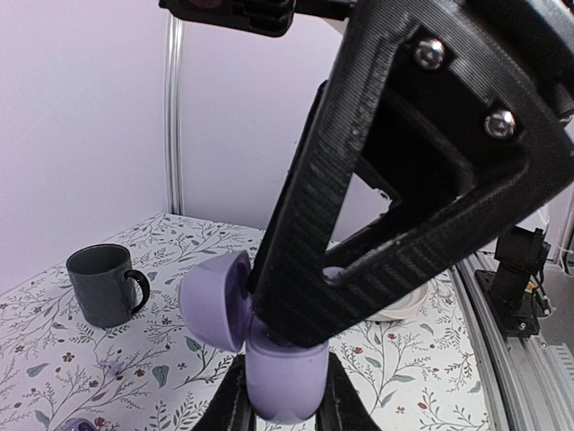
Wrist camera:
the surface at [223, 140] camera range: 72 centimetres
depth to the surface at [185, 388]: 27 centimetres
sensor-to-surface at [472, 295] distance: 44 centimetres
